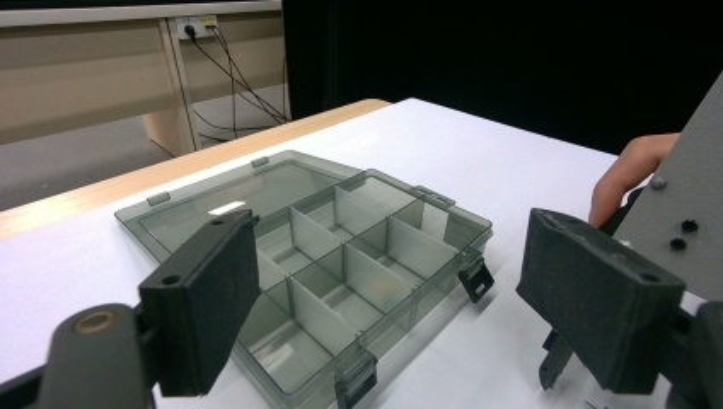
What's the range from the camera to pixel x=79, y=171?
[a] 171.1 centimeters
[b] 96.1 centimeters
a
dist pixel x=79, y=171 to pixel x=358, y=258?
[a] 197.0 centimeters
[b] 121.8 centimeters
a
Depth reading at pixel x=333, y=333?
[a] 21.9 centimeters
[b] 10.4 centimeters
a
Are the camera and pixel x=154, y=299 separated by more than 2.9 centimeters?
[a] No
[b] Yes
b
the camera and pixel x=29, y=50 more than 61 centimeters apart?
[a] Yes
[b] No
a
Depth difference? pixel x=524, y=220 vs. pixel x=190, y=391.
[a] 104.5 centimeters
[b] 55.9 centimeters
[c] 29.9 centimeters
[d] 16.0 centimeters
c
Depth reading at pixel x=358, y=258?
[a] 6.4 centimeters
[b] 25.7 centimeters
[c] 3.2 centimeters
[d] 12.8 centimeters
b
